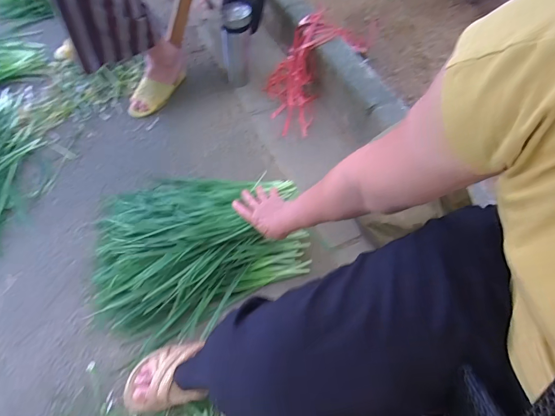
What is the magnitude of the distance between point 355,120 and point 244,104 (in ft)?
1.134

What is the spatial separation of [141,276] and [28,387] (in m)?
0.301

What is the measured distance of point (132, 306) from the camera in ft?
2.242

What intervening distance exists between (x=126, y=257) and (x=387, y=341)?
1.912 ft

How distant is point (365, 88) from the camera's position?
928mm

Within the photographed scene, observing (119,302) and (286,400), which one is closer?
(286,400)

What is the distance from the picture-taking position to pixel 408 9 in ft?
3.991

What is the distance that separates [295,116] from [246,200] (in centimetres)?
41.8

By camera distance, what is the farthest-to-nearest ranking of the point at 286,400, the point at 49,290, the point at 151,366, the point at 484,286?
the point at 49,290 > the point at 151,366 > the point at 484,286 > the point at 286,400

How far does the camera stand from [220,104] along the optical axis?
3.430 ft

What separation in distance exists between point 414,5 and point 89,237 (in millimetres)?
1314

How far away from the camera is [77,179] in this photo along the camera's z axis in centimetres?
88.1

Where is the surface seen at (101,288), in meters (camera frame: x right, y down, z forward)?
(-0.385, 0.175, 0.706)

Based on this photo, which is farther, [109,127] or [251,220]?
[109,127]

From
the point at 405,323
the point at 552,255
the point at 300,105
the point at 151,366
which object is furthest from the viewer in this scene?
the point at 300,105

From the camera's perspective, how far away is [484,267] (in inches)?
13.14

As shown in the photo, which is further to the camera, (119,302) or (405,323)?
(119,302)

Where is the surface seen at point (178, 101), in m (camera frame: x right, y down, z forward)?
(-0.316, -0.340, 1.046)

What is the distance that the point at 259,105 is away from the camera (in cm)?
106.3

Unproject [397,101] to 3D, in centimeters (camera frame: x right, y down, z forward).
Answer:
(31.0, -28.0, 90.1)

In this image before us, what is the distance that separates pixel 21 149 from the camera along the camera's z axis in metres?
0.905

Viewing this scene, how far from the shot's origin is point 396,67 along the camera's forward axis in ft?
3.548

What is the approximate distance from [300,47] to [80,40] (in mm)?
593
